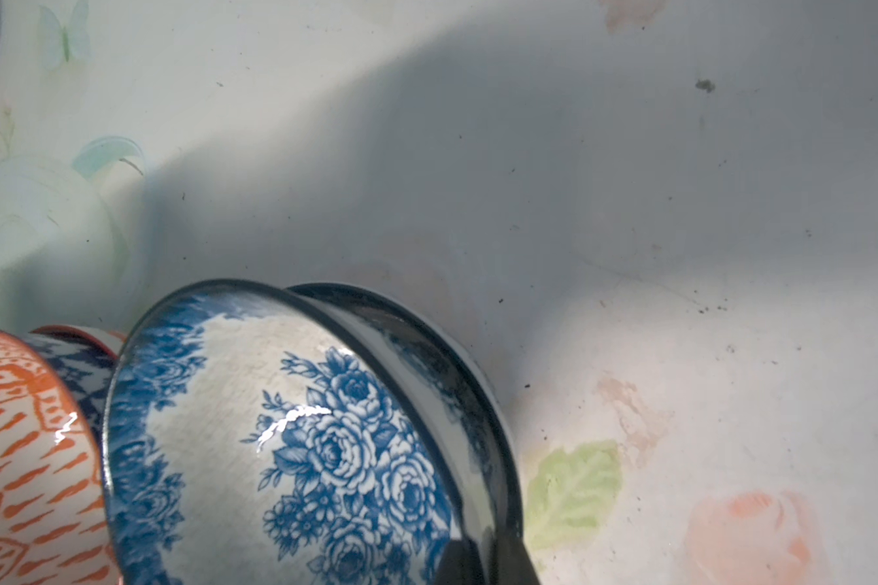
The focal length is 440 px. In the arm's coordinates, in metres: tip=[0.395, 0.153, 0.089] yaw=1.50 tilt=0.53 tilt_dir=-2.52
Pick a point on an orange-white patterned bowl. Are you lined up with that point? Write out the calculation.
Orange-white patterned bowl: at (11, 447)
Where the gripper would land: (547, 435)
Error right in the image ≈ -0.219 m
Error up in the image ≈ -0.014 m
Image right, in the arm's axes = (cos(yaw), sin(yaw)) = (cos(1.50), sin(1.50)) = (0.071, 0.997)
Image up, in the arm's axes = (-sin(yaw), cos(yaw)) = (-0.997, 0.071)
Move = error right × image right + error up × image up = -0.219 × (0.071, 0.997) + (-0.014) × (-0.997, 0.071) = (-0.002, -0.219) m
Target = tip + move = (0.395, 0.153) + (-0.002, -0.219) = (0.393, -0.066) m
Distance to move = √((-0.002)² + (-0.219)²) = 0.219 m
Lined up (within 0.02 m)? 0.219 ≥ 0.02, so no
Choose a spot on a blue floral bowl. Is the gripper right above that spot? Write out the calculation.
Blue floral bowl: at (290, 504)
Where the gripper would land: (547, 435)
Error right in the image ≈ -0.071 m
Error up in the image ≈ -0.013 m
Image right, in the arm's axes = (cos(yaw), sin(yaw)) = (cos(1.50), sin(1.50)) = (0.071, 0.997)
Image up, in the arm's axes = (-sin(yaw), cos(yaw)) = (-0.997, 0.071)
Move = error right × image right + error up × image up = -0.071 × (0.071, 0.997) + (-0.013) × (-0.997, 0.071) = (0.008, -0.072) m
Target = tip + move = (0.395, 0.153) + (0.008, -0.072) = (0.403, 0.081) m
Distance to move = √(0.008² + (-0.072)²) = 0.072 m
Lined up (within 0.02 m)? 0.072 ≥ 0.02, so no
